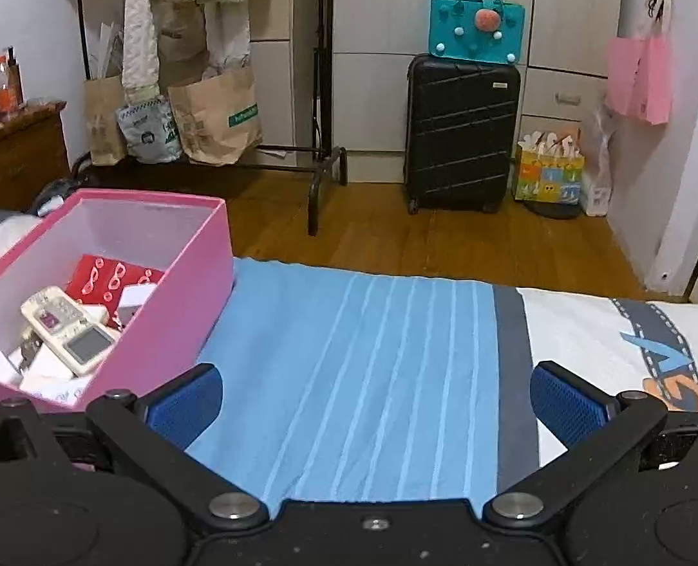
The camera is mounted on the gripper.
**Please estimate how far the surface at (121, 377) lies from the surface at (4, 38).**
Around 154.5 cm.

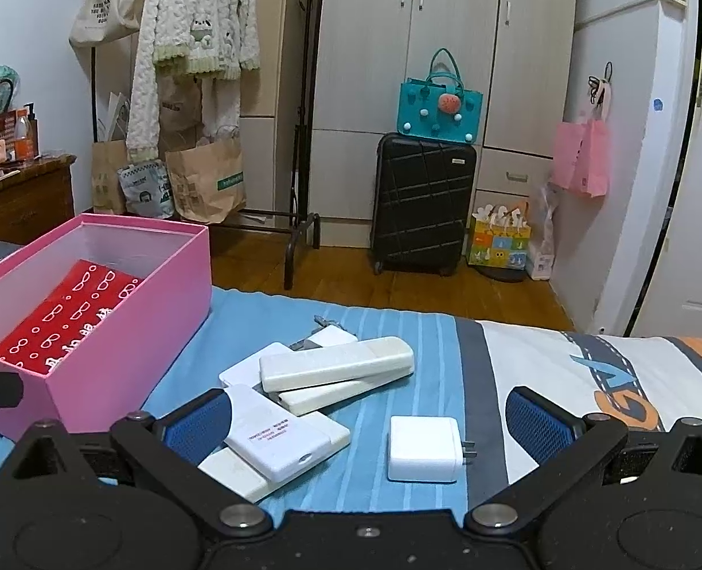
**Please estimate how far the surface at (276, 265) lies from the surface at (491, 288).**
Around 86.6 cm.

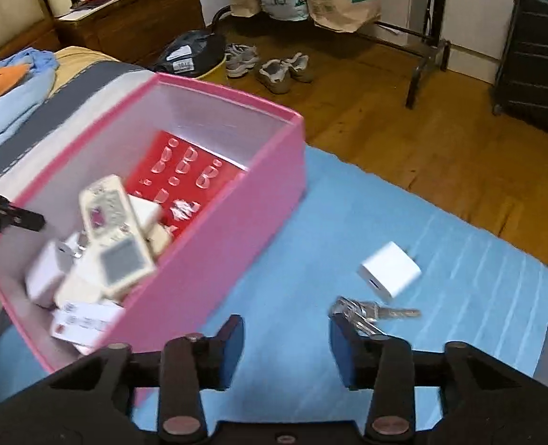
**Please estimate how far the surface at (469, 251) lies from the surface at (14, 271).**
Around 49.2 cm.

